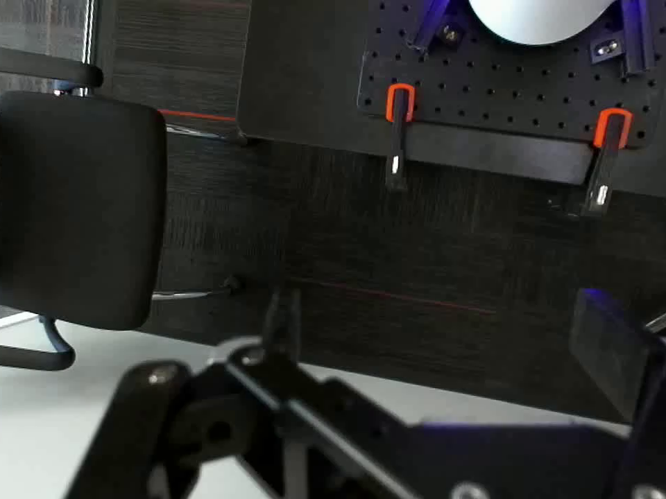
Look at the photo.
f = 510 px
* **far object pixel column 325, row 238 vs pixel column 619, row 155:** pixel column 325, row 238
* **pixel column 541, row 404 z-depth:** 1.37 m
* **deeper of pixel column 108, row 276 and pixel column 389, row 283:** pixel column 389, row 283
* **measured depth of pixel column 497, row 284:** 1.37 m
